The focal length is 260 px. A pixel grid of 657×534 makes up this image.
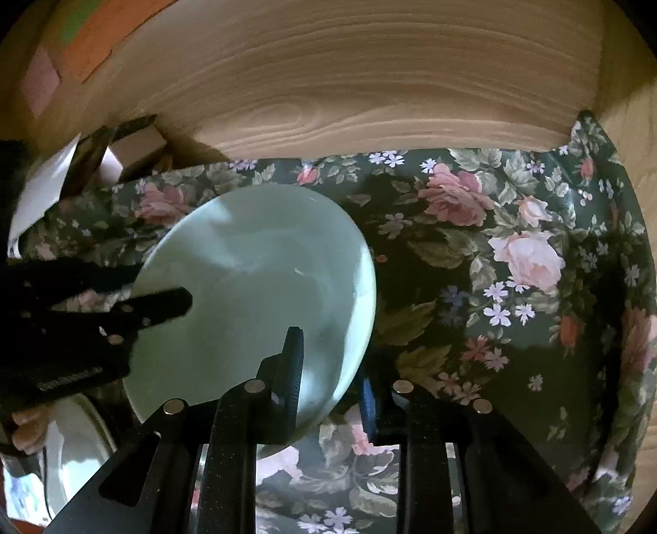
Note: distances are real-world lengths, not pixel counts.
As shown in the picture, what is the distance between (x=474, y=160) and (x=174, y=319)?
280 mm

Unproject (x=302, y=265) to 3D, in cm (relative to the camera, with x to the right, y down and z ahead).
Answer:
(-1.6, -0.1, 15.8)

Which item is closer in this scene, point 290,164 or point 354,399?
point 354,399

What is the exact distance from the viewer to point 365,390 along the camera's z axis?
0.08 meters

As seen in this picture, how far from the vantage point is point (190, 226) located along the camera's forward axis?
0.521 feet

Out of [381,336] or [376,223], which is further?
[376,223]

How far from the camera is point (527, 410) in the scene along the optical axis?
0.323 feet

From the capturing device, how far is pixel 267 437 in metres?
0.07

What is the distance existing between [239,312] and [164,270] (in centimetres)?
5.8

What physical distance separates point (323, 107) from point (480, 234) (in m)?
0.18

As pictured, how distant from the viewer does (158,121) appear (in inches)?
9.48

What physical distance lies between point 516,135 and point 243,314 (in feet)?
0.95

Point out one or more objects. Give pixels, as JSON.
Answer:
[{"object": "white plate", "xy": [73, 443]}]

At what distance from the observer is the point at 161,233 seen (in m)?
0.24

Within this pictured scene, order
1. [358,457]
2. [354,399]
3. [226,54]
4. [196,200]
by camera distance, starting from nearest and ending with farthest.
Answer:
[358,457], [354,399], [226,54], [196,200]

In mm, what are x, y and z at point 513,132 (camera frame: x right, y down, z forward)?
(181, -131, 186)

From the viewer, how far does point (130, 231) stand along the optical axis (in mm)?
253

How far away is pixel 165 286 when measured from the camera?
0.483 feet
